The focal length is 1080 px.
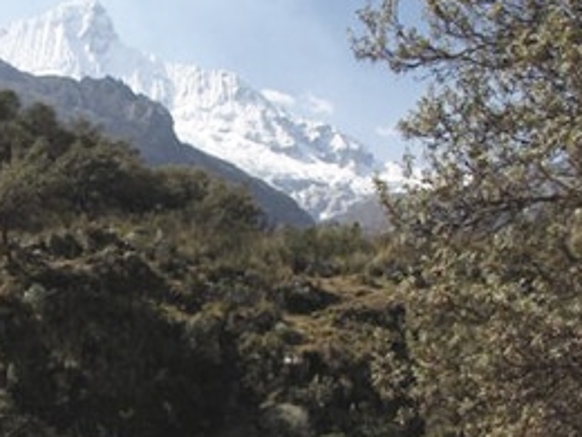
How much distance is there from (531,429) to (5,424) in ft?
164

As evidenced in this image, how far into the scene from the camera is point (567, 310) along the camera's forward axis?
9266mm

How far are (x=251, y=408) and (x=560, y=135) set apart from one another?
72.4 meters

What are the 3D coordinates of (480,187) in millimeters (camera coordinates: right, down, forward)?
(1626, -261, 9832)

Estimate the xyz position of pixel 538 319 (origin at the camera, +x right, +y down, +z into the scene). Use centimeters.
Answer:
(201, 85, 928)

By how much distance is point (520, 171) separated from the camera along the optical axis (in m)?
9.37

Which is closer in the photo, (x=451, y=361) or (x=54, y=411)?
(x=451, y=361)

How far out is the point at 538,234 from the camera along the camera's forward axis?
978 centimetres

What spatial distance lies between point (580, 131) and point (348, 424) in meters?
70.7

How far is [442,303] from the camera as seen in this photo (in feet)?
33.3

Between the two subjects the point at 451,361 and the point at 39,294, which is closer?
the point at 451,361

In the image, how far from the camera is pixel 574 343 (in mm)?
9168

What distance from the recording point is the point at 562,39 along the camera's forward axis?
8444mm

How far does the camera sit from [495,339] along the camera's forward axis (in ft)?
30.8

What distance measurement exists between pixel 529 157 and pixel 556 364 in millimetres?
1716

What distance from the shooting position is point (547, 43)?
924 cm

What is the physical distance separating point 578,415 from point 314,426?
68488 millimetres

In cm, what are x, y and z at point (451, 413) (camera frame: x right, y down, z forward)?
(154, 191, 1080)

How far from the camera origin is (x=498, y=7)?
12040 millimetres

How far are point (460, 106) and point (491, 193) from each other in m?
1.56
